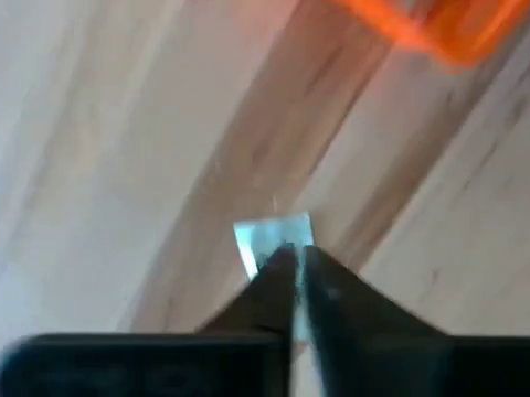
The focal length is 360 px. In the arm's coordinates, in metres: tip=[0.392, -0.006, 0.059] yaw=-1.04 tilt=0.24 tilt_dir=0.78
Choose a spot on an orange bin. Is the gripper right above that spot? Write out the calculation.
Orange bin: pixel (458, 29)
Going straight down, the gripper lands at: (300, 228)
Error right in the picture ≈ 0.064 m
Error up in the picture ≈ 0.085 m
Picture right, in the arm's axes = (cos(yaw), sin(yaw)) = (cos(-1.04), sin(-1.04)) = (0.506, -0.862)
Picture up, in the arm's axes = (-sin(yaw), cos(yaw)) = (0.862, 0.506)
Move = error right · picture right + error up · picture up = 0.064 · (0.506, -0.862) + 0.085 · (0.862, 0.506) = (0.106, -0.012) m
Target = tip + move = (0.392, -0.006) + (0.106, -0.012) = (0.498, -0.018) m
Distance to move = √(0.106² + (-0.012)²) = 0.107 m
Lined up (within 0.02 m)? 0.107 ≥ 0.02, so no
